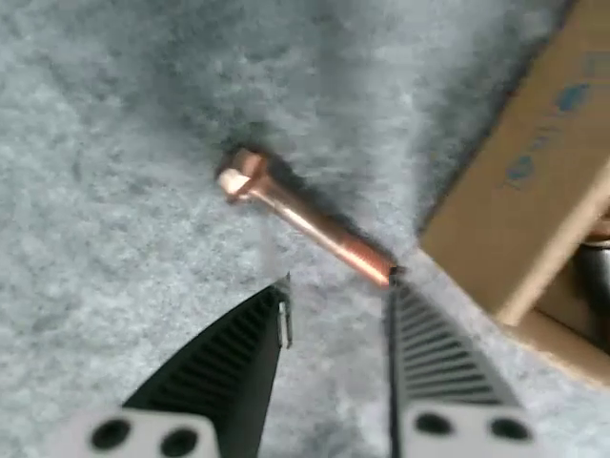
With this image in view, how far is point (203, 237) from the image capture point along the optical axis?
14.2cm

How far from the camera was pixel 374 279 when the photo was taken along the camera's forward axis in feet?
0.496

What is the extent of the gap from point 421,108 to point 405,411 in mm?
100

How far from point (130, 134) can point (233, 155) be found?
3.1 centimetres

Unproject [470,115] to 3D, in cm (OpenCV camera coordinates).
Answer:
(5.6, -3.8, 14.6)

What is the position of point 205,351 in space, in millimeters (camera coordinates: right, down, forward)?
(-23, 28, 100)

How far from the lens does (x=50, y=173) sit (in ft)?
0.423

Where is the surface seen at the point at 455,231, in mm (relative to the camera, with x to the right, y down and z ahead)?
(48, 1, 137)

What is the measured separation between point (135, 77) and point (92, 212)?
0.141 ft

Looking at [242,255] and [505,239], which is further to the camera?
[242,255]

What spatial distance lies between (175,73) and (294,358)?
0.105 metres

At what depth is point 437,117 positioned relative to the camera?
0.473ft

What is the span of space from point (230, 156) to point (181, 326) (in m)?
0.062

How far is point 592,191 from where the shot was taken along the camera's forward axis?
10.2cm

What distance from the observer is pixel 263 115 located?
13.4 centimetres

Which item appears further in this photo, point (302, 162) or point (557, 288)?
point (557, 288)

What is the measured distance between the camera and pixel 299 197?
0.137 m

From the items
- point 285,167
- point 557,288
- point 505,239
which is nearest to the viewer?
point 505,239

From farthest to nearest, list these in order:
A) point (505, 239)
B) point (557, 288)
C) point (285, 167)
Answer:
point (557, 288), point (285, 167), point (505, 239)

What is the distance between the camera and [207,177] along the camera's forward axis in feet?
0.449

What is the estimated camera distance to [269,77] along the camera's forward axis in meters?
0.131

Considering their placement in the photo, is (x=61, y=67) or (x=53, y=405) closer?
(x=61, y=67)
